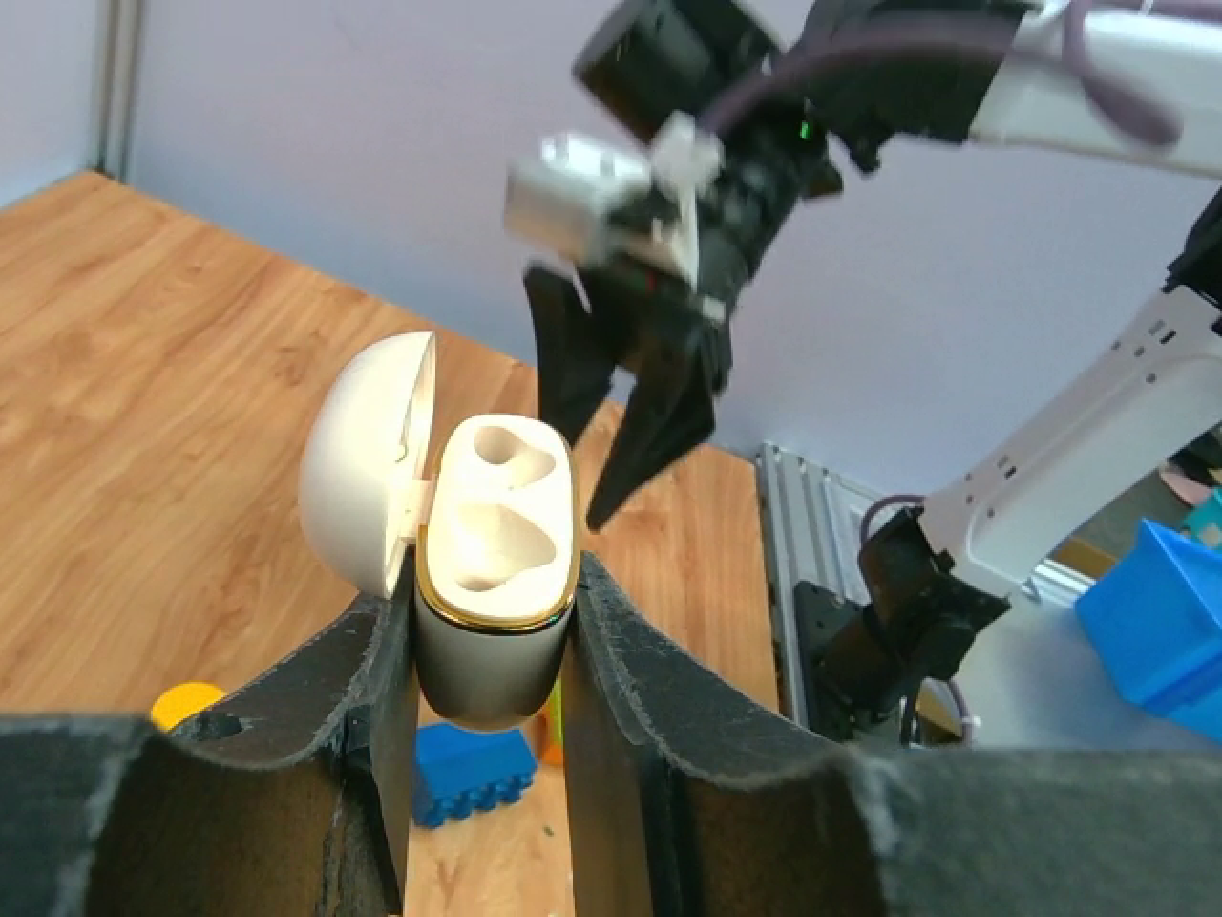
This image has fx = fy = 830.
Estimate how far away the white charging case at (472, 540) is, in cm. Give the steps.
True size ≈ 5.1 cm
Endpoints: (344, 369), (560, 656)
Size in the image = √((560 − 344)² + (656 − 369)²) = 359 px
Distance from the camera = focal length × true size / size in the image = 830 × 5.1 / 359 = 11.8 cm
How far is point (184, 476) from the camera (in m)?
0.539
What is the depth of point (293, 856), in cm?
5.2
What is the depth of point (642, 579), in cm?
63.2
